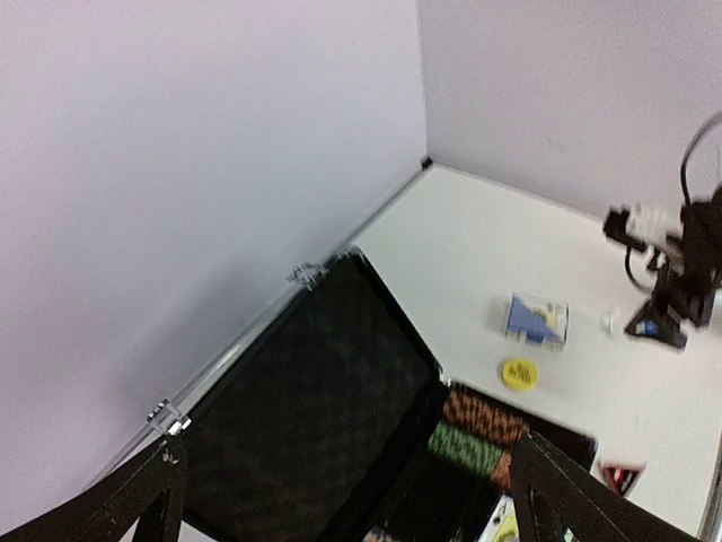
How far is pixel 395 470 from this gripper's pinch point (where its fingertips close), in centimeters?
33.5

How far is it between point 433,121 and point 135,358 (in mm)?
756

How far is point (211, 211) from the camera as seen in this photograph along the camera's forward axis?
472 mm

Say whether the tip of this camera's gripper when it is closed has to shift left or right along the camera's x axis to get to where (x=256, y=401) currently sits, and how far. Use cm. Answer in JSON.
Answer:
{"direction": "left", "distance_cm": 8.1}

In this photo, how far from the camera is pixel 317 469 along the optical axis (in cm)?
34.3

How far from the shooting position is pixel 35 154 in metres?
0.268

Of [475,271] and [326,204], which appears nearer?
[475,271]

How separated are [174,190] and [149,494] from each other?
1.330ft

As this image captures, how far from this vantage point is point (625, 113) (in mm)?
526

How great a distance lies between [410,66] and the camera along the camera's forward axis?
714mm

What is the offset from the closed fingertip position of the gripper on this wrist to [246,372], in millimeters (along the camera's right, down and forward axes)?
(-87, 37, 215)

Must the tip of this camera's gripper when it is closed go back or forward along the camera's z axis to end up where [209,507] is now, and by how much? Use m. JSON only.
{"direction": "forward", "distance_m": 0.178}

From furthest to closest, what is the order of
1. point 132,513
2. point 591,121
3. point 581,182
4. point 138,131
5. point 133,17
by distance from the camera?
point 581,182 → point 591,121 → point 138,131 → point 133,17 → point 132,513

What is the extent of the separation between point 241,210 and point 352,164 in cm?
25.1

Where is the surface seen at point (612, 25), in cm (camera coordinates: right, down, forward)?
(43.1, -39.4, 44.5)

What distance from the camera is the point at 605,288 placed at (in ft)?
1.770

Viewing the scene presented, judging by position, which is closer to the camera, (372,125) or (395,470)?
(395,470)

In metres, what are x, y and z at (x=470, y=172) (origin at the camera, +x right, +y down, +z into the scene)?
(0.275, -0.211, 0.828)

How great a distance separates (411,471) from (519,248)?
426 millimetres

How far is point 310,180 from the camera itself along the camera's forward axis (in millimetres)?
607

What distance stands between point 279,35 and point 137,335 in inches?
17.11

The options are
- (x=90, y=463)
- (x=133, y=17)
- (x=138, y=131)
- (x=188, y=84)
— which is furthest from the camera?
(x=90, y=463)

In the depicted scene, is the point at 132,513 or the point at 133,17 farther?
the point at 133,17

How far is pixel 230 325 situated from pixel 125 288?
0.199 metres

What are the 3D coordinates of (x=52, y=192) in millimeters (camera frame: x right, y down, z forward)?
(-293, -71, 296)

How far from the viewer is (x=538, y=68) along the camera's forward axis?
1.930 feet

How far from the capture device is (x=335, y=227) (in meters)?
0.709
